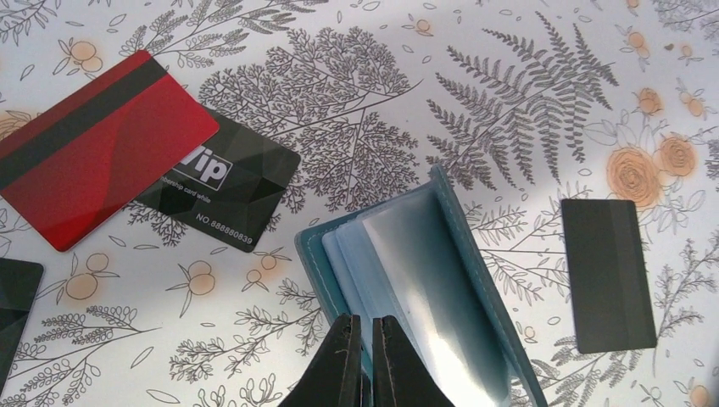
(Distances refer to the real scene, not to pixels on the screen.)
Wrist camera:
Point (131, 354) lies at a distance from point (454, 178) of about 17.2 centimetres.
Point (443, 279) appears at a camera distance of 13.3 centimetres.
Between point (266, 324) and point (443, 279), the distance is 8.4 centimetres.
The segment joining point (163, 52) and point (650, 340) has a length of 30.4 centimetres.
